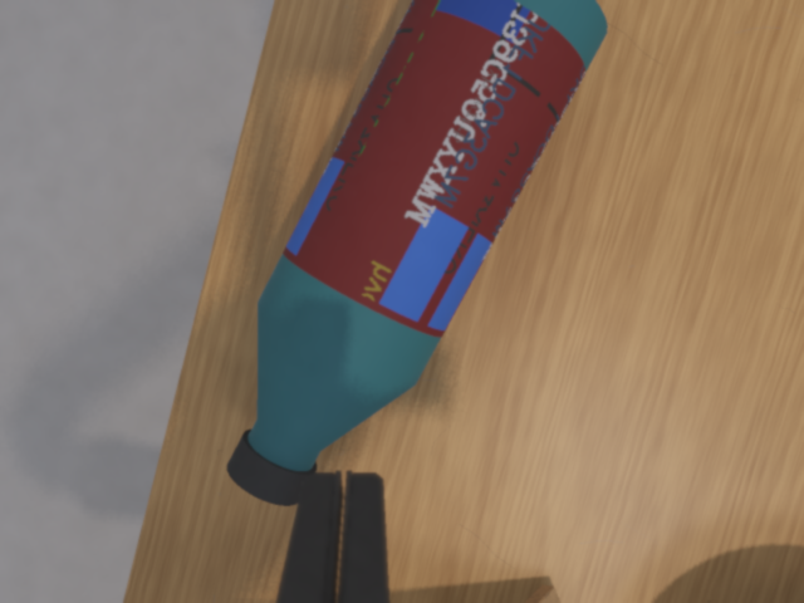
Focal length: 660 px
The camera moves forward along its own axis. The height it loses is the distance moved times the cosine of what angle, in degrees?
6
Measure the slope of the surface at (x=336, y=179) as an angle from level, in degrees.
47
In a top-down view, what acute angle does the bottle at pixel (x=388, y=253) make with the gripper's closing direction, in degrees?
61
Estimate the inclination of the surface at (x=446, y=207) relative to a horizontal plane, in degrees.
26
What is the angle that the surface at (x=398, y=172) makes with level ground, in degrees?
8
